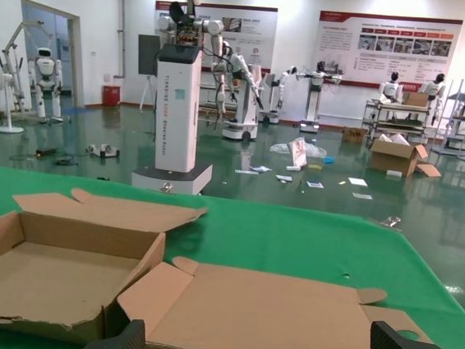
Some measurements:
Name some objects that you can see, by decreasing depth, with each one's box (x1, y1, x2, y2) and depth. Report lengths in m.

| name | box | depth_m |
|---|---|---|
| red bin | [103, 85, 121, 107] | 6.980 |
| white humanoid robot | [260, 66, 297, 124] | 6.606 |
| white humanoid robot | [296, 62, 342, 132] | 6.504 |
| wall poster board | [155, 1, 278, 72] | 6.376 |
| wall poster board | [315, 11, 463, 91] | 6.147 |
| white humanoid robot | [379, 72, 403, 103] | 5.833 |
| white humanoid robot | [418, 73, 445, 125] | 5.658 |
| white humanoid robot | [213, 41, 263, 140] | 5.613 |
| white humanoid robot | [28, 48, 63, 123] | 5.374 |
| clear plastic bag | [269, 143, 327, 158] | 4.984 |
| open cardboard box | [370, 140, 441, 177] | 4.678 |
| white mobile robot | [86, 145, 120, 158] | 4.030 |

